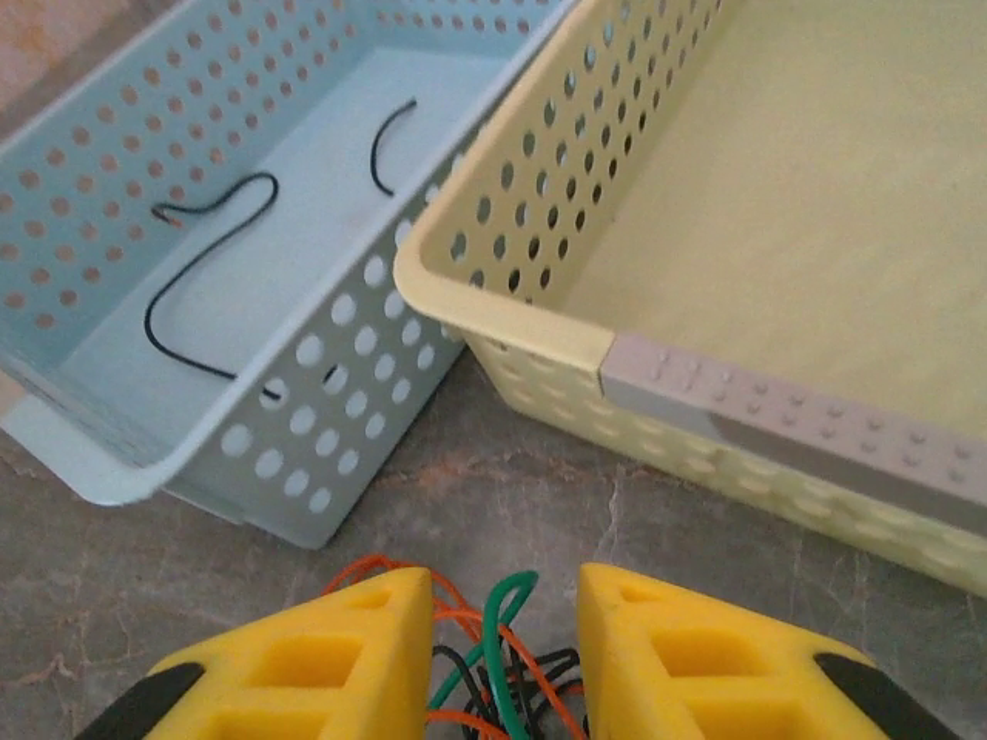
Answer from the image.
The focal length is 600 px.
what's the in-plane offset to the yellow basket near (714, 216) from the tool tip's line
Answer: 3.3 inches to the right; 0.8 inches up
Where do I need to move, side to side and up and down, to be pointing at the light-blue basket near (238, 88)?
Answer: 5.6 inches to the left; 2.6 inches up
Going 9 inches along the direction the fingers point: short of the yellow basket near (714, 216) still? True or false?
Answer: false
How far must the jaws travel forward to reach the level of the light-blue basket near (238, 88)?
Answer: around 11.3 inches
